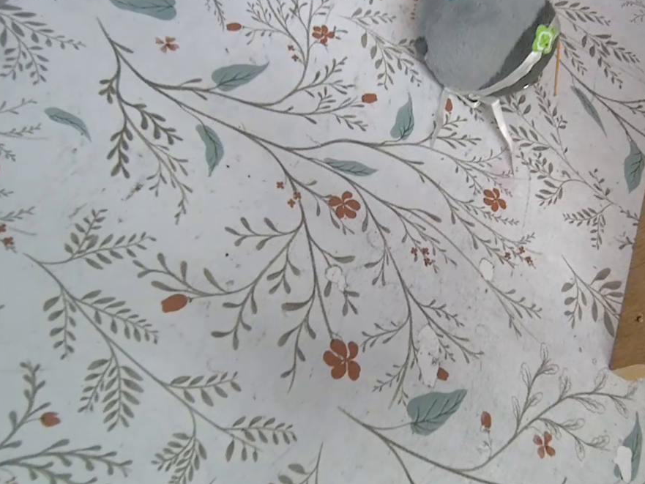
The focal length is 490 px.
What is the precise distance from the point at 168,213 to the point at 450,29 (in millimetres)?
163

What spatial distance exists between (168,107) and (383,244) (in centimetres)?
12.6

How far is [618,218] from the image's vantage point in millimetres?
281

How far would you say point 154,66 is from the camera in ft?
0.893

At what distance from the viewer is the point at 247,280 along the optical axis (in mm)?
238

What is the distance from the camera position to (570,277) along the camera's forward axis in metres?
0.262

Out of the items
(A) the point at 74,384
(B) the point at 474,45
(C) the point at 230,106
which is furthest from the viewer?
(C) the point at 230,106

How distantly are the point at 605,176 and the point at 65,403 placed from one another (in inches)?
12.11

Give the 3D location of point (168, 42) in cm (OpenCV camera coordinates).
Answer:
(-7.8, -9.8, 27.8)

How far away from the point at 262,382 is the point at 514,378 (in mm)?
123

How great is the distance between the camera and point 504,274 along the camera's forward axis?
0.257 meters

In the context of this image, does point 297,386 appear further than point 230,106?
No

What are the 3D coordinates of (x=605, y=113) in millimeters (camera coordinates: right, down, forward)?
(193, -83, 310)

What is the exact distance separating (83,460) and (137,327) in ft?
0.164

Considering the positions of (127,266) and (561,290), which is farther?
(561,290)

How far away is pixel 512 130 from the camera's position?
0.292m

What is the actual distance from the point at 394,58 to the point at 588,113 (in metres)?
0.136

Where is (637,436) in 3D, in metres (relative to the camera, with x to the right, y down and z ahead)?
(0.165, 0.096, 0.233)

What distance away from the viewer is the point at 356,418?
8.72 inches

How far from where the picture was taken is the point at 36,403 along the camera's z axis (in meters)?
0.210

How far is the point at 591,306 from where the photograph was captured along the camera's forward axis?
257 millimetres

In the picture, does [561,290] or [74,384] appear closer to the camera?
[74,384]

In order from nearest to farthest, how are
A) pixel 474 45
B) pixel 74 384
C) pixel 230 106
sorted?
pixel 74 384 < pixel 474 45 < pixel 230 106
